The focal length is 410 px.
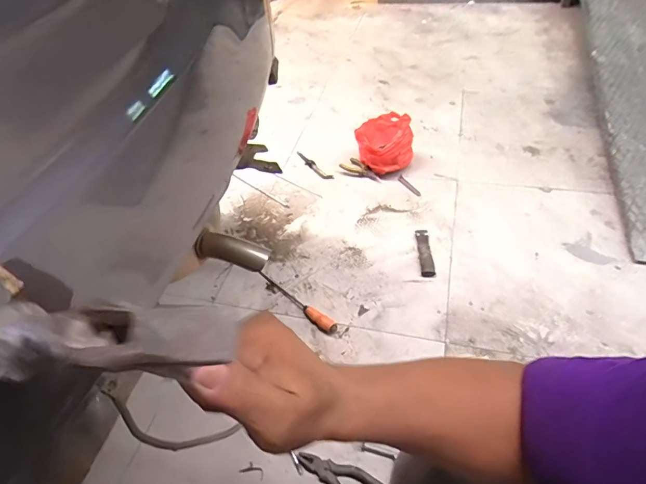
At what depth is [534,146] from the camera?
132.3 cm

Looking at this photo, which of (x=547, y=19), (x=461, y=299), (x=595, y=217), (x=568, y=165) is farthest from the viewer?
(x=547, y=19)

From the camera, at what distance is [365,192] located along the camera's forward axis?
130.1 cm

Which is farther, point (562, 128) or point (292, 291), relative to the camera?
point (562, 128)

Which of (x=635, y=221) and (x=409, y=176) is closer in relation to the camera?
(x=635, y=221)

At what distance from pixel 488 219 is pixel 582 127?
50.8cm

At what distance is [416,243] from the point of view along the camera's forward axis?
1.134 meters

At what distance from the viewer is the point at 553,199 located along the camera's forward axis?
3.887ft

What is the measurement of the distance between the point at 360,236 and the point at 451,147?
1.660 ft

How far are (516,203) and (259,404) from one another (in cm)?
116.1

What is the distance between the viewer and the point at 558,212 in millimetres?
1151

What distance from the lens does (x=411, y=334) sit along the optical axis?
973 millimetres

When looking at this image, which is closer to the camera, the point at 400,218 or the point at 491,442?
the point at 491,442

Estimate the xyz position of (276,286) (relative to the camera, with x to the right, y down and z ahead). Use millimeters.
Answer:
(-123, 118, 1100)

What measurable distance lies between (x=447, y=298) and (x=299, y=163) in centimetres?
69.8

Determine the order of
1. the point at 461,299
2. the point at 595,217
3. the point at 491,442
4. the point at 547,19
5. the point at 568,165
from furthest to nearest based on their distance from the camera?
the point at 547,19, the point at 568,165, the point at 595,217, the point at 461,299, the point at 491,442

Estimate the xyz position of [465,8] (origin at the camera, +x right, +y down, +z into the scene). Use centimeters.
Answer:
(71.9, -118.3, 209.2)

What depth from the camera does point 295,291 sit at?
1.080 m

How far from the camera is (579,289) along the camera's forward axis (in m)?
0.972

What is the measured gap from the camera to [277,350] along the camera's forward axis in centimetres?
24.4

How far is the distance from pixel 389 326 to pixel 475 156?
2.332 feet

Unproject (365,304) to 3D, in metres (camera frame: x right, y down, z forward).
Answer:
(0.105, 0.155, 1.035)

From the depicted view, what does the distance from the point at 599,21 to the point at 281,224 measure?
124.7cm
